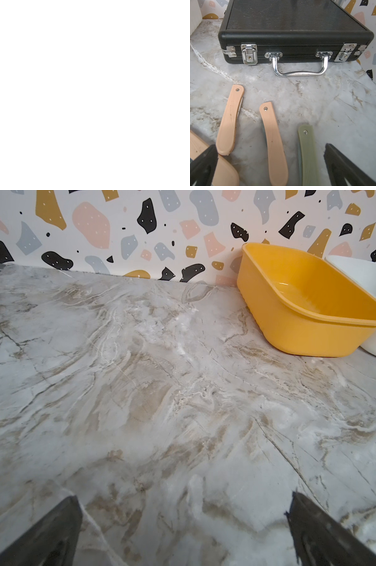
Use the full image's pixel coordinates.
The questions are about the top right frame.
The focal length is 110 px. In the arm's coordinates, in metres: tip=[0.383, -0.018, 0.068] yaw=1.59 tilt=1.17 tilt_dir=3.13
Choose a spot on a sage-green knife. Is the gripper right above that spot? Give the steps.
Sage-green knife: pixel (306, 156)
Spot straight below the gripper: (270, 160)
Error right in the picture: about 0.044 m
Error up in the picture: about 0.005 m
Picture right, in the arm's axes = (cos(yaw), sin(yaw)) = (cos(1.59), sin(1.59)) = (-0.019, 1.000)
Picture up, in the arm's axes = (-sin(yaw), cos(yaw)) = (-1.000, -0.019)
Move = error right * picture right + error up * picture up = 0.044 * (-0.019, 1.000) + 0.005 * (-1.000, -0.019) = (-0.006, 0.044) m
New position = tip + move = (0.383, -0.018) + (-0.006, 0.044) = (0.377, 0.026) m
Length of the move = sqrt((-0.006)^2 + 0.044^2) = 0.044 m
Lined up (within 0.02 m)? 0.044 >= 0.02, so no
